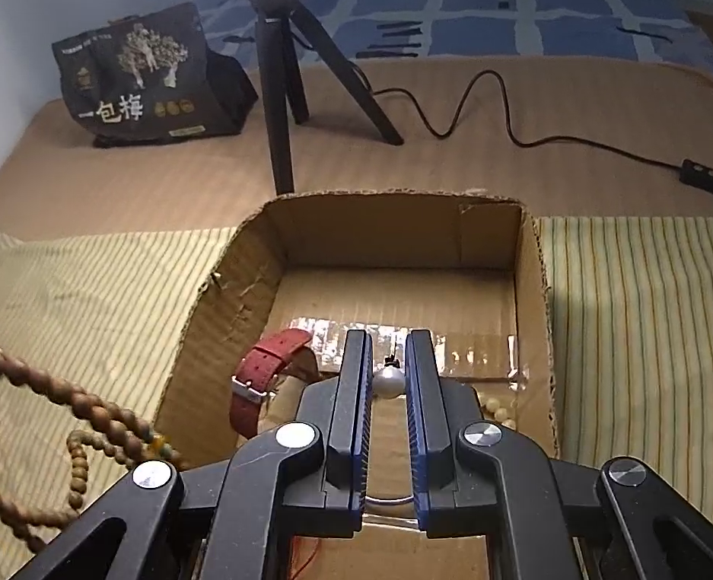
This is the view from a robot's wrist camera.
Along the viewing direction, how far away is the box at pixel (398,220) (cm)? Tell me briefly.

The depth is 27.4 centimeters.

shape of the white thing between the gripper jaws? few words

round, like a ball

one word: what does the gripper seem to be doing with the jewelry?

picking

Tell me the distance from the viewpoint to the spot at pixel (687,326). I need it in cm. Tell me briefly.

About 23.1 centimeters from the camera.

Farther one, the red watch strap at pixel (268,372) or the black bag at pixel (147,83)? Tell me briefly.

I'd go with the black bag.

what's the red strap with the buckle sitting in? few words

the cardboard box

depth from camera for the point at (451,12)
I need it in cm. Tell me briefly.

57.2 centimeters or so.

